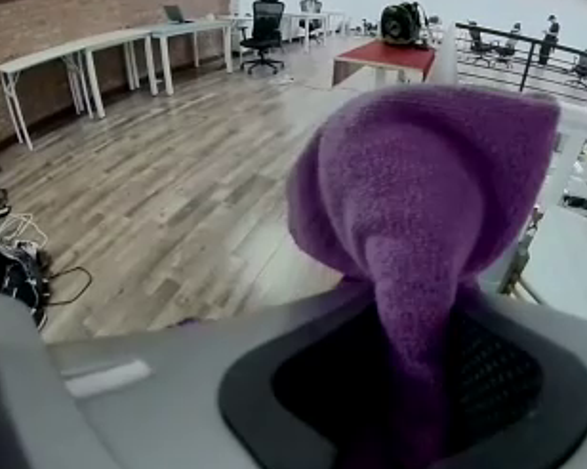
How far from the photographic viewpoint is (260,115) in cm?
284.0

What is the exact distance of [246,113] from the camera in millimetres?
2887

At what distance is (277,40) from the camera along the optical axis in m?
3.834

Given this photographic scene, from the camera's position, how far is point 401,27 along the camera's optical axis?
1.868 m

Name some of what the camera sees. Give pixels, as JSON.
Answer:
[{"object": "cloth", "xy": [422, 191]}]

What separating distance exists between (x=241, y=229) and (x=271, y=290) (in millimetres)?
448

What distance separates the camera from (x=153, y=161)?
2295mm

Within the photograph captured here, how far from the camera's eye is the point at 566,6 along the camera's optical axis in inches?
132.21

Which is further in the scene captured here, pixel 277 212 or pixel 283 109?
pixel 283 109

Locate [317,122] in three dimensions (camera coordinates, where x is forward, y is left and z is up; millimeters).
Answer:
(2648, -181, 1046)

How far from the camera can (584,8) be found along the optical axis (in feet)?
10.189

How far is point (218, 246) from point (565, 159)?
4.863 metres

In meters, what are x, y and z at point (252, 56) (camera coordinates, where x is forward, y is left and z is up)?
(4.536, 0.909, 2.932)

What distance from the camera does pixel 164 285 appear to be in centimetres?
146.8

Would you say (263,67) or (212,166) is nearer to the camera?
(212,166)

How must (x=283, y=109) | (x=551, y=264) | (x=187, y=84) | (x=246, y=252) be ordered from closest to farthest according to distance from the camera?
(x=246, y=252) → (x=551, y=264) → (x=283, y=109) → (x=187, y=84)

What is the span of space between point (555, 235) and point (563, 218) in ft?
0.660

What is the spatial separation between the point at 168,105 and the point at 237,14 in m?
2.579
